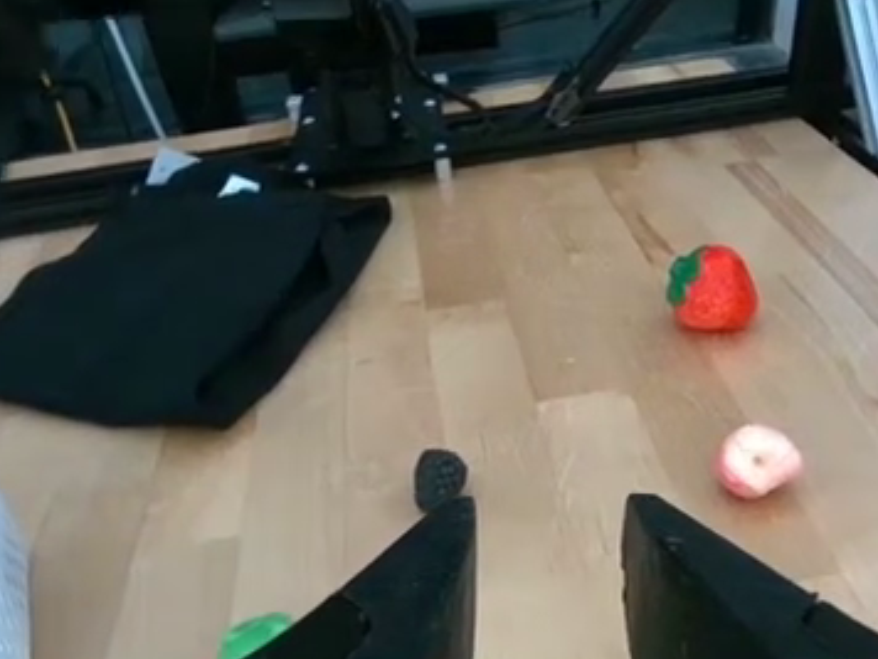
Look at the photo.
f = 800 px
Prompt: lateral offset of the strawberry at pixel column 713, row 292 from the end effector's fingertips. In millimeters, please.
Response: right by 108

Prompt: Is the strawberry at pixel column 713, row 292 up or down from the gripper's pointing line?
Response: down

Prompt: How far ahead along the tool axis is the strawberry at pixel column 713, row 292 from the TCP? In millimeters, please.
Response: 305

